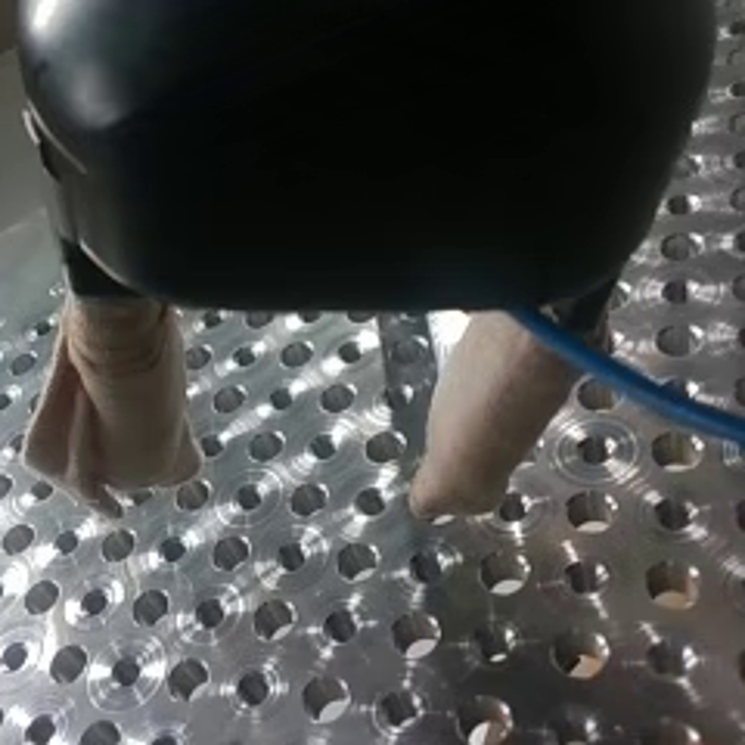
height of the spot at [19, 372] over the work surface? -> 0.0 centimeters
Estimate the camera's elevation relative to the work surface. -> 15.6 centimeters
